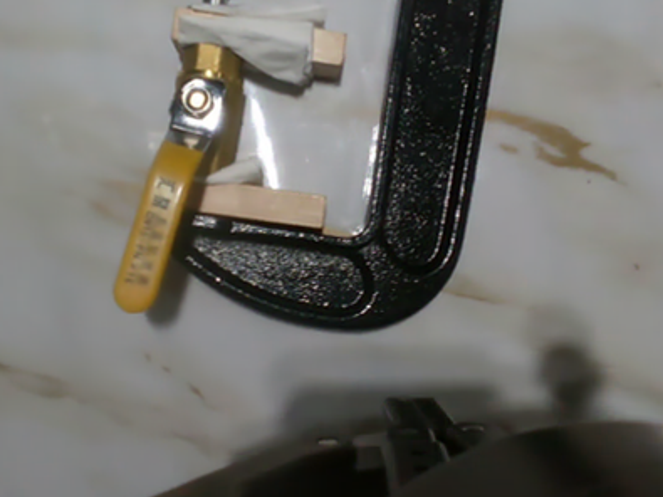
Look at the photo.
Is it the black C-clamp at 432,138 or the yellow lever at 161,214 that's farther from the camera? black C-clamp
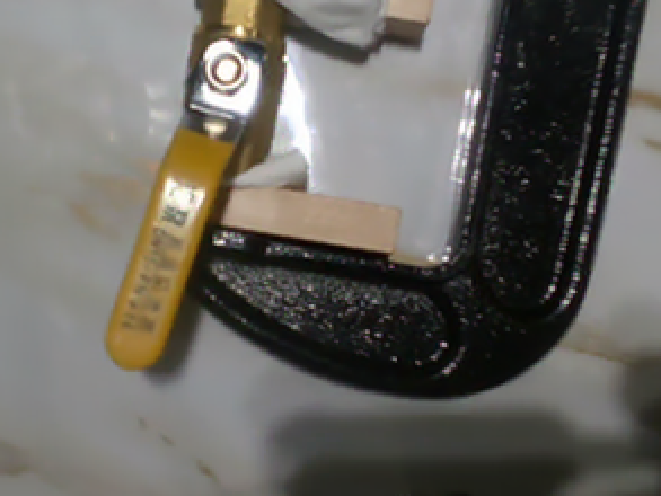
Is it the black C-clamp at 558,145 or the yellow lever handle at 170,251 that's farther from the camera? black C-clamp
